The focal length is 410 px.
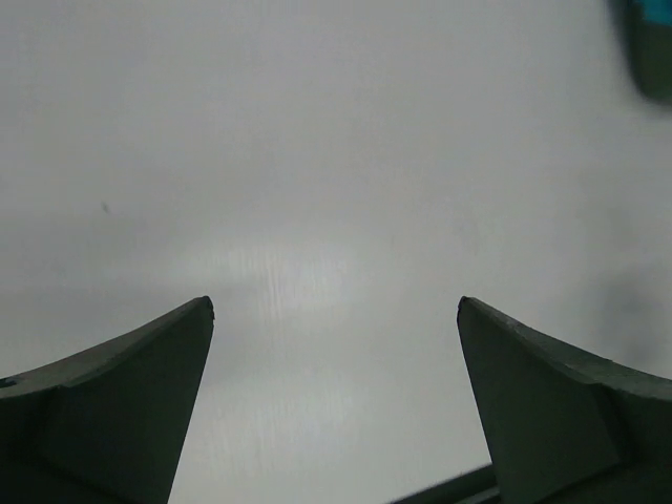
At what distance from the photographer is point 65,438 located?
0.232ft

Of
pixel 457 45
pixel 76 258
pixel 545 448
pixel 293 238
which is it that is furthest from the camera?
pixel 457 45

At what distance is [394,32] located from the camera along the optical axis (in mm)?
372

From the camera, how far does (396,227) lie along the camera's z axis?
1.202ft

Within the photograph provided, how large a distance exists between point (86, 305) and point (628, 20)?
65.4 centimetres

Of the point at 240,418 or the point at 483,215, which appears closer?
the point at 240,418

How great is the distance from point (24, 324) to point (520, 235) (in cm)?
42.3

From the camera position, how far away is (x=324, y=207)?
1.125 ft

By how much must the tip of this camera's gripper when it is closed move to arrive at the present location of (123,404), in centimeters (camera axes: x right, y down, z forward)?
(-4.4, 1.4, -6.1)

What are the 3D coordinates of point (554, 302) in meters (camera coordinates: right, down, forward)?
(0.235, 0.045, 0.433)

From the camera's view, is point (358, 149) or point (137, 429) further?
point (358, 149)

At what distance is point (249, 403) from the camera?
1.039ft

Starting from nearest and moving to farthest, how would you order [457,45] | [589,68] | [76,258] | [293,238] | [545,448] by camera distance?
[545,448]
[76,258]
[293,238]
[457,45]
[589,68]

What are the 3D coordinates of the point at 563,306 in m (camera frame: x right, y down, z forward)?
(0.247, 0.049, 0.437)

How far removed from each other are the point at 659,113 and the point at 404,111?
0.378 meters

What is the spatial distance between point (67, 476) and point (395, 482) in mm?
342

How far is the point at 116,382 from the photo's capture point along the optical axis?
0.282ft

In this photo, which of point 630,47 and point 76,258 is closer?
point 76,258

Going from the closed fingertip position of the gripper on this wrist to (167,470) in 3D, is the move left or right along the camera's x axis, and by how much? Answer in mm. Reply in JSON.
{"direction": "left", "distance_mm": 43}

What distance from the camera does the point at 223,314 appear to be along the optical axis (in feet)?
1.023

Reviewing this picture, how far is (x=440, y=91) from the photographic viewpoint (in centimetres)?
38.7

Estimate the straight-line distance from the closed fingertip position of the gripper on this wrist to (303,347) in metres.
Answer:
0.193

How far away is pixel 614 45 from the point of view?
19.04 inches

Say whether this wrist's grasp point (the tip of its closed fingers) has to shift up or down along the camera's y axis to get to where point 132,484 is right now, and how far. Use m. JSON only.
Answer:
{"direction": "down", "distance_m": 0.034}

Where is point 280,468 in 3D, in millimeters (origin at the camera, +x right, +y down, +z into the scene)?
(-41, 164, 324)

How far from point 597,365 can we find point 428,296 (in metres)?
0.294

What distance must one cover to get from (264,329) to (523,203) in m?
0.290
